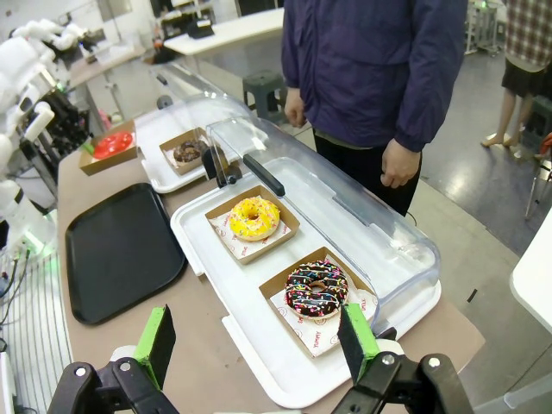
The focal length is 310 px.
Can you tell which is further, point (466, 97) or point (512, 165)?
point (466, 97)

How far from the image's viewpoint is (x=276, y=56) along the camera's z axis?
3.47 metres

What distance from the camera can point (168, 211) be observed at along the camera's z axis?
2.200ft

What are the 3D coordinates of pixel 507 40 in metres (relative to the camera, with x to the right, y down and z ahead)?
(1.416, -1.055, 1.318)

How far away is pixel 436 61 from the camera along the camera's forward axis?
42.7 centimetres

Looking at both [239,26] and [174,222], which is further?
[239,26]

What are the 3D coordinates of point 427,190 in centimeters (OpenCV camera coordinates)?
(88.3, -13.5, 168.2)

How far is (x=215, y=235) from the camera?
0.59m

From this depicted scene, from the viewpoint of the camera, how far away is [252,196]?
0.63 meters

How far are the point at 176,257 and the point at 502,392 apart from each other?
50.99 inches

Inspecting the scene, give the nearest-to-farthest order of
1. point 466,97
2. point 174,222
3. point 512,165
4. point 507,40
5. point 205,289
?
point 205,289 → point 174,222 → point 507,40 → point 512,165 → point 466,97

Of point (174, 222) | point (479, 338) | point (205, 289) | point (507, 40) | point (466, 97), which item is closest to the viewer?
point (479, 338)

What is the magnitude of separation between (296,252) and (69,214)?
2.073 ft

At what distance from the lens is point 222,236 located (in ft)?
1.92

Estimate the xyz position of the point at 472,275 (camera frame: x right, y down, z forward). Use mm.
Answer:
(924, 295, 1256)

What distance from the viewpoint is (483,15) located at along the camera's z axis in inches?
117.61

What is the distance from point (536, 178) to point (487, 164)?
374 mm

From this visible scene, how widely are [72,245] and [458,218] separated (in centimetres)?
171.5

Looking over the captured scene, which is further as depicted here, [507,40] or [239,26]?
[239,26]

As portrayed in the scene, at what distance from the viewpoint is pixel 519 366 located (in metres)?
0.90

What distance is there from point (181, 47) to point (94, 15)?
105.72 inches

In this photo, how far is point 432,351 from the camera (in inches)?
15.07

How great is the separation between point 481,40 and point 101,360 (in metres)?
5.07
